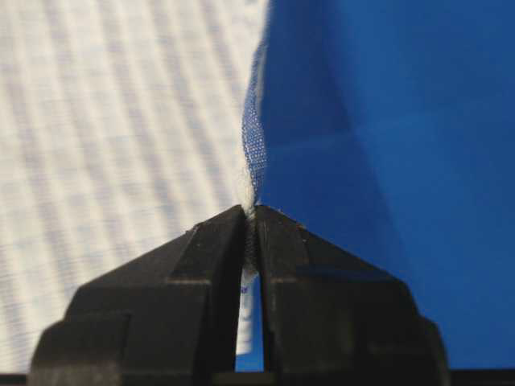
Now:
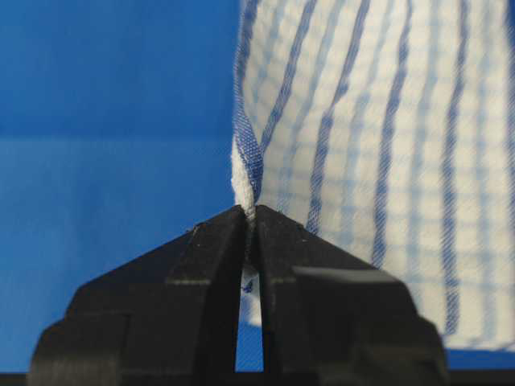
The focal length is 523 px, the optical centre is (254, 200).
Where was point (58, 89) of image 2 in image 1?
out of view
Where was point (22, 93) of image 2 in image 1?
out of view
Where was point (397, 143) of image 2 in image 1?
out of view
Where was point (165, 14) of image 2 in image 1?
out of view
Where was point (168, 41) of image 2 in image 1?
out of view
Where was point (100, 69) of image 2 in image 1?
out of view
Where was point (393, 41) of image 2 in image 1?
out of view
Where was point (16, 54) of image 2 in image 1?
out of view
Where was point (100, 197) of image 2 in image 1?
out of view
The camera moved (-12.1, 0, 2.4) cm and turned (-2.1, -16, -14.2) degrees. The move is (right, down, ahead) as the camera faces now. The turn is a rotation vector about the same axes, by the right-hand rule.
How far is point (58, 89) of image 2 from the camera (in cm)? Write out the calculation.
In image 1: out of view, so can't triangulate
Estimated depth ~ 26.1 cm
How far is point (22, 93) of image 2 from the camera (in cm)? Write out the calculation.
In image 1: out of view, so can't triangulate
Estimated depth ~ 26.3 cm
